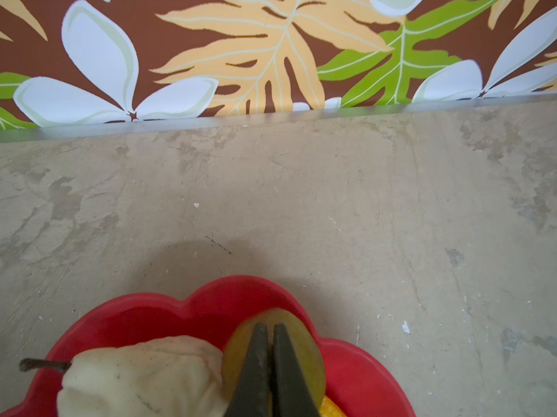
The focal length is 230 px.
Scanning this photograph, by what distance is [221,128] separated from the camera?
0.277 meters

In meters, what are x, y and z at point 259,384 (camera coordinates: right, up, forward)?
(-0.005, -0.045, 0.064)

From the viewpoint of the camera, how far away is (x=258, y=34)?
240mm

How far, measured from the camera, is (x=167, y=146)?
0.851 ft

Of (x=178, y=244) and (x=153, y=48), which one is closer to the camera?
(x=178, y=244)

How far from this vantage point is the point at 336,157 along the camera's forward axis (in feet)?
0.895

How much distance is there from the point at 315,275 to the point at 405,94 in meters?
0.287

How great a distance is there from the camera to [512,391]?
0.615 ft

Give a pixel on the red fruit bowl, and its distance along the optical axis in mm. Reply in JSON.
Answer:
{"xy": [153, 317], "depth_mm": 144}

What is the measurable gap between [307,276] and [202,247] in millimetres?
99

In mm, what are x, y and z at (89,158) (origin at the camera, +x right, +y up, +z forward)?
(-204, 50, 244)

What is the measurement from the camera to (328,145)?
0.280m

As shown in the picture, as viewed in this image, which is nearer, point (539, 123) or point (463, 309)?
point (463, 309)

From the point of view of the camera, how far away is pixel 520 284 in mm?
225

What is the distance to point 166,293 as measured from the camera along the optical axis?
0.193 m

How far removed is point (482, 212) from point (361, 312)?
174mm

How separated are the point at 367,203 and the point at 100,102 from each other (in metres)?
0.327

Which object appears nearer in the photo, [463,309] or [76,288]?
[76,288]

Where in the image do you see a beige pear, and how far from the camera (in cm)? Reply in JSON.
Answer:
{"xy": [139, 375], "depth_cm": 10.8}
